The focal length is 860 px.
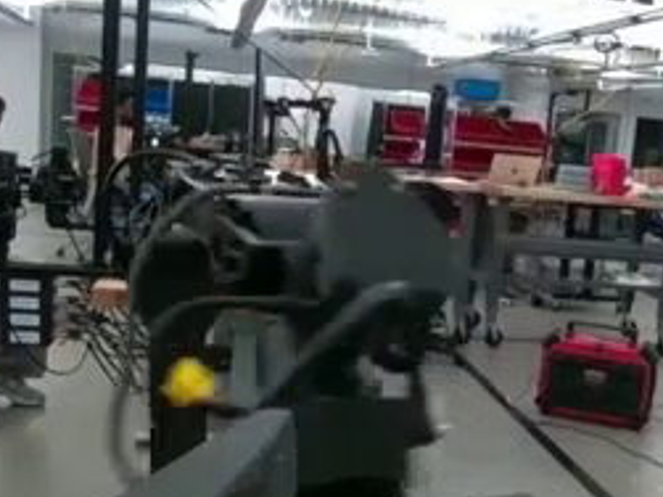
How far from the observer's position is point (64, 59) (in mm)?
5855

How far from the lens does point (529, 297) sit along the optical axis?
587.5cm

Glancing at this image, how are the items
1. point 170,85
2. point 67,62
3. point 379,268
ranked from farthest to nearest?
point 67,62 → point 170,85 → point 379,268

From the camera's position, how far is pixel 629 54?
5559mm

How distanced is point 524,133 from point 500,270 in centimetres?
87.7

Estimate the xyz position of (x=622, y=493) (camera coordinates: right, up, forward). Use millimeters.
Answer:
(1139, -955, 3208)

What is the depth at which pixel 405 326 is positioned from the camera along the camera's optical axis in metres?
0.35

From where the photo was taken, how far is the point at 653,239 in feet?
16.73

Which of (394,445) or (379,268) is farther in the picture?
(379,268)

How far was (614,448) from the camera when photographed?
372.0 centimetres

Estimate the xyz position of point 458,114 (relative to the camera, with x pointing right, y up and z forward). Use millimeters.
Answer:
(824, 849, 5510)

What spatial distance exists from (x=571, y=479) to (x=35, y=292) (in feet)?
7.19

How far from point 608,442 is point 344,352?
148.17 inches

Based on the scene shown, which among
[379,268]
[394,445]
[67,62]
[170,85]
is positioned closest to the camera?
[394,445]

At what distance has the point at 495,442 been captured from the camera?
12.271 ft

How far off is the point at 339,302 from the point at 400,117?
5312 millimetres

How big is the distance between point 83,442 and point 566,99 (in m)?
3.79

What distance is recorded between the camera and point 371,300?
0.35 m

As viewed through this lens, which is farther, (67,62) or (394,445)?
(67,62)

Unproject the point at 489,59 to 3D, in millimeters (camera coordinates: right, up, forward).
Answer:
(1066, 1251, 5722)

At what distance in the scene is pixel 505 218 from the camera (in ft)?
17.15

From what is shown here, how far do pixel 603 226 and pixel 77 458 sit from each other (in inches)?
136.11
